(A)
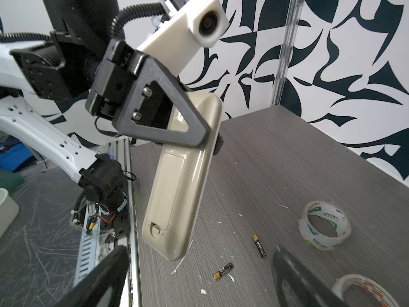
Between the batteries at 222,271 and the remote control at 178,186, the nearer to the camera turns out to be the remote control.
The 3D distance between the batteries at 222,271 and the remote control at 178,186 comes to 30.1 cm.
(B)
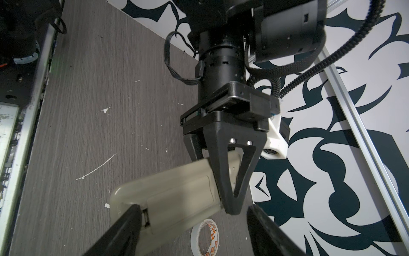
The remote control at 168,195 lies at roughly 11.1 cm from the camera.
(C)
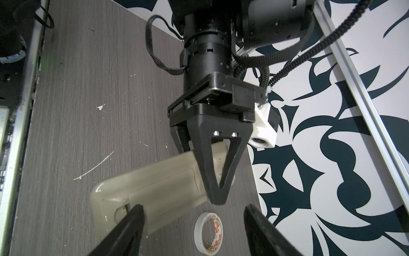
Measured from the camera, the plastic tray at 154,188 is 11.2 cm away.
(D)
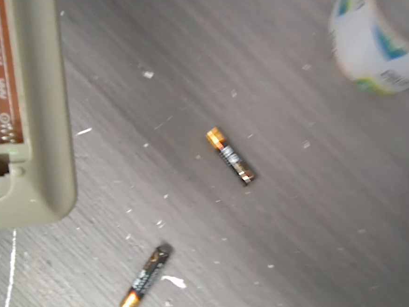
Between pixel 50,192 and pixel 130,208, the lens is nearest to pixel 50,192.
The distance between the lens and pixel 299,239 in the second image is 55.1 cm.
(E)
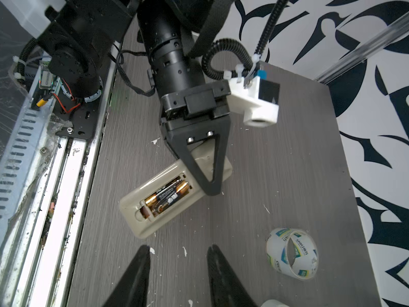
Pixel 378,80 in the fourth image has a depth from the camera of 21.4 cm.
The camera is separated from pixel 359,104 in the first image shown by 56.4 cm.
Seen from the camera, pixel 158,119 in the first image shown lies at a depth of 16.5 cm.
